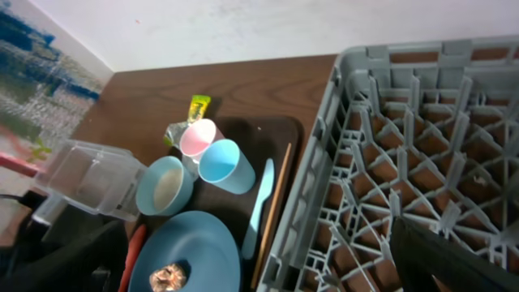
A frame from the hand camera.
Work out where to send the fingers, relative to themselves, to reach the dark-blue plate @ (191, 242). Answer in a sentence.
Answer: The move is 0.115 m to the left, 0.273 m down and 0.273 m forward.
How far sideways must you move the gripper to be aligned with the grey rack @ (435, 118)? Tell me briefly.
Answer: Roughly 0.259 m to the right for the grey rack.
Looking at the image, how far left or right of the fingertips is the pink cup? Tell me briefly.
Answer: 0.102 m to the left, approximately.
In gripper-forward terms, how far away is the pink cup from the tips? Tell me briefly.
Answer: The pink cup is 0.380 m ahead.
